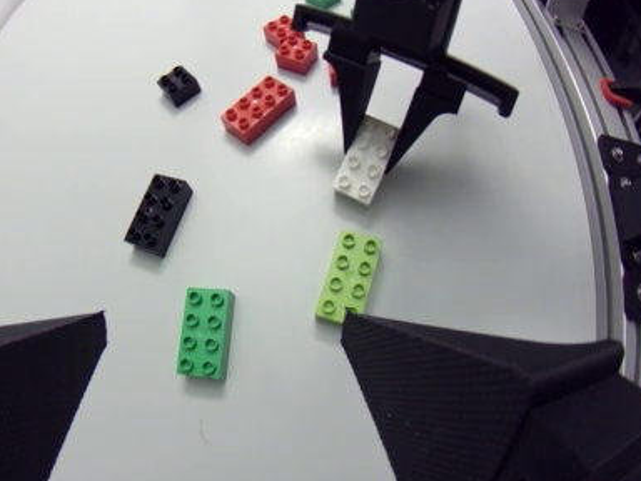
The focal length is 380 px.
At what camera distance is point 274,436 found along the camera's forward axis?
240 millimetres

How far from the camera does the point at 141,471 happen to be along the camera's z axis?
0.226 meters

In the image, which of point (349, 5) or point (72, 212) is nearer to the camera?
point (72, 212)

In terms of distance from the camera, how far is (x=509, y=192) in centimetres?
29.7

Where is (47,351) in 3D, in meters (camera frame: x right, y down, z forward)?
(-0.058, 0.026, 0.065)

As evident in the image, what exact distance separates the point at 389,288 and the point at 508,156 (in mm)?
165

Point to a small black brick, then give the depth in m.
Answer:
(179, 84), 0.322 m

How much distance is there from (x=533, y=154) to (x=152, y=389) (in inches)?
14.95

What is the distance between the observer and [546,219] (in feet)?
0.945

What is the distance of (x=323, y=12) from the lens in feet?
0.756

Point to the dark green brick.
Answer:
(206, 329)

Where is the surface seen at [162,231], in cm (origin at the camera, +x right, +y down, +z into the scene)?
(-12.0, -0.7, 27.3)

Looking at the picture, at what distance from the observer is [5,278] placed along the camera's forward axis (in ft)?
0.910

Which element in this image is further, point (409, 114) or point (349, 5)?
point (349, 5)

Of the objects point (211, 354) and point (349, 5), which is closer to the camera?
point (211, 354)

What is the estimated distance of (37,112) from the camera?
348 mm

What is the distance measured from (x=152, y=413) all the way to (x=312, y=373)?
4.84 inches

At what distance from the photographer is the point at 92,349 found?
0.291 feet

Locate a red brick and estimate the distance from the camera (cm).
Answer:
(257, 106), 30.4 cm

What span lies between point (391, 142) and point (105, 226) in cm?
25.0
